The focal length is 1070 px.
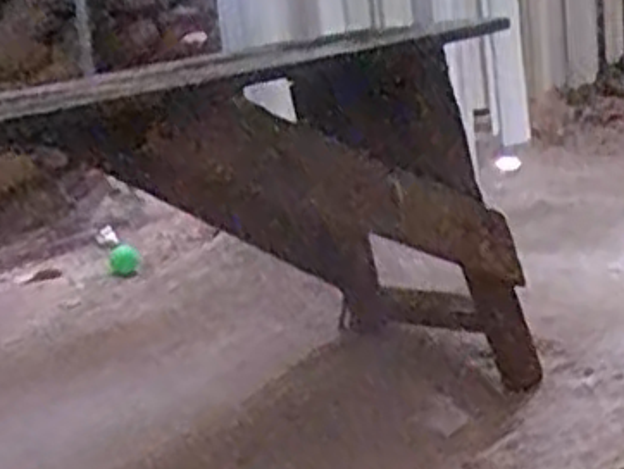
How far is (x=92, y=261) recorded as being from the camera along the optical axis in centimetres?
256.5

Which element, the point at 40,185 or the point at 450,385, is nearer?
the point at 450,385

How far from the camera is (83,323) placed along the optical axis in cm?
217.2

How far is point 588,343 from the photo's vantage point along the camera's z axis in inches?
66.78

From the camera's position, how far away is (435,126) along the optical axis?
1668 millimetres

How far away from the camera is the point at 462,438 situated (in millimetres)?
1566

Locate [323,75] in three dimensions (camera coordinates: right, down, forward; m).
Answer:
(0.016, -0.225, 1.513)

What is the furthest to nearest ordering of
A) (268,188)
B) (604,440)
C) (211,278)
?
(211,278) → (268,188) → (604,440)

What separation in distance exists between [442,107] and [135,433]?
695 mm

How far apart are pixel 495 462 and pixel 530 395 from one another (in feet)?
0.637

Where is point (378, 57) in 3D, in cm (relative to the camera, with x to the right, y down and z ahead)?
(9.6, -25.7, 155.0)

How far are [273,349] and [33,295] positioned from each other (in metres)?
0.634

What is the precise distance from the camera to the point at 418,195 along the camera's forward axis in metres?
1.702

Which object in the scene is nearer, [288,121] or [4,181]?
[288,121]

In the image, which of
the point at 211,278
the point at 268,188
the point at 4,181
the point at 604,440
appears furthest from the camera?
the point at 4,181

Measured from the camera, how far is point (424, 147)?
168.7 cm

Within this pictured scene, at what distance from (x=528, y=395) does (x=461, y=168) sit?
0.370 m

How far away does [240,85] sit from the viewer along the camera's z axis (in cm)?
142.5

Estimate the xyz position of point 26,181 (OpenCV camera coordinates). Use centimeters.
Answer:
(-66.2, -12.5, 258.5)

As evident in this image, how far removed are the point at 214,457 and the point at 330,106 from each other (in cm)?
52.8

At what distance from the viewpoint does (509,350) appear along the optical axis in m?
1.662

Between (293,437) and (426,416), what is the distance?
0.198m

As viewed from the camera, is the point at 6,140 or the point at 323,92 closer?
the point at 323,92
